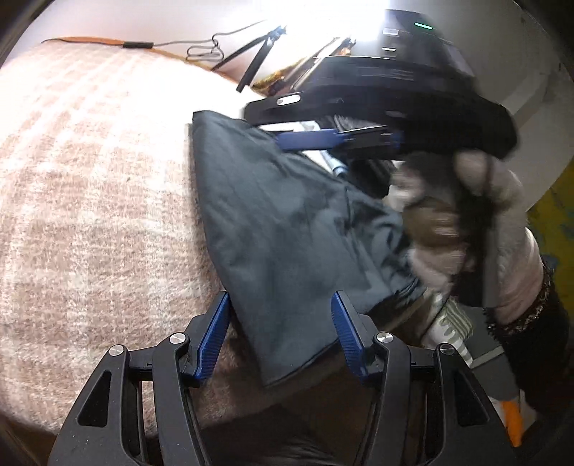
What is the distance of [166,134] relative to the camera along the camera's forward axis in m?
0.14

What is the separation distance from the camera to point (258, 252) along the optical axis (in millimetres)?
119

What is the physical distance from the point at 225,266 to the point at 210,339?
38mm

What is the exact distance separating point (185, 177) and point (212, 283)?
0.07 metres

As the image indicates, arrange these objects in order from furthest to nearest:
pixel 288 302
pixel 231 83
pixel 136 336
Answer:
pixel 231 83 > pixel 288 302 > pixel 136 336

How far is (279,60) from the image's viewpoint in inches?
16.47

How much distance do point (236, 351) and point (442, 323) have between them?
0.71 metres

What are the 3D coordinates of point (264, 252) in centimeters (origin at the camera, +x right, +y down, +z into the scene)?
(-1.1, 0.7, 12.3)

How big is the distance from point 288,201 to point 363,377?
138 millimetres

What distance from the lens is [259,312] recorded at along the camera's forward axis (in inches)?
3.93

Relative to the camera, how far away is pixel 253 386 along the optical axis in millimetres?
88

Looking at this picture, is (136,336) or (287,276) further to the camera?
(287,276)

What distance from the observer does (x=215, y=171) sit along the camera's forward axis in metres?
0.13

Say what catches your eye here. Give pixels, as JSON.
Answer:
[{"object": "bed", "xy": [89, 200]}]

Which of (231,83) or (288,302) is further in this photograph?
(231,83)

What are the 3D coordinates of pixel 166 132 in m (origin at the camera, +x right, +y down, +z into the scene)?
(-0.090, -0.082, 0.136)

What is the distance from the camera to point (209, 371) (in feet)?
0.21

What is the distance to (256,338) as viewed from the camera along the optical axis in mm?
92
